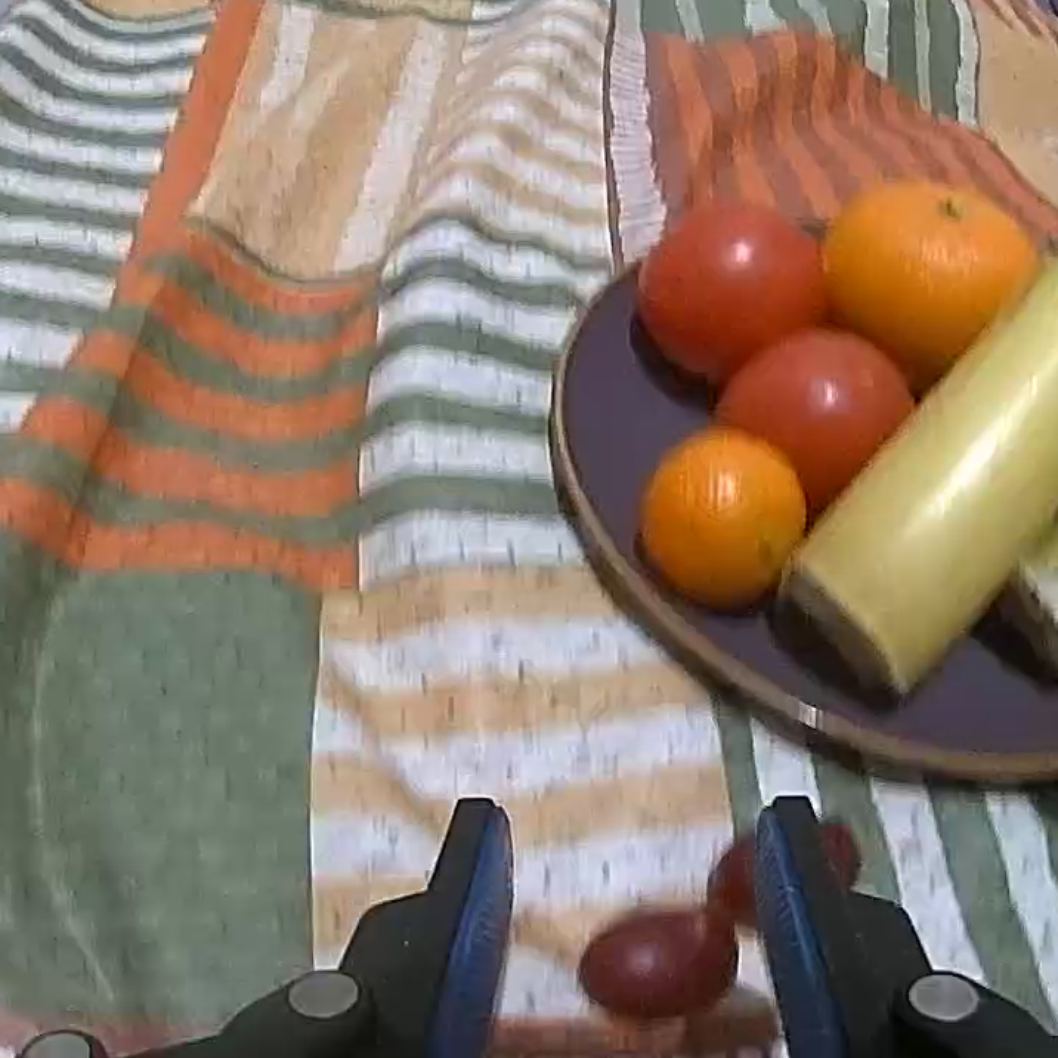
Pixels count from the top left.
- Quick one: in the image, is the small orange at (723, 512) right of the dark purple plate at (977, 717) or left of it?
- Left
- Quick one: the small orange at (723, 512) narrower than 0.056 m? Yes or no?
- Yes
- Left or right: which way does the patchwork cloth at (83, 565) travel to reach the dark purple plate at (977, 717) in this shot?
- Right
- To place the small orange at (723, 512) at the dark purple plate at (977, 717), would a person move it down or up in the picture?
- Down
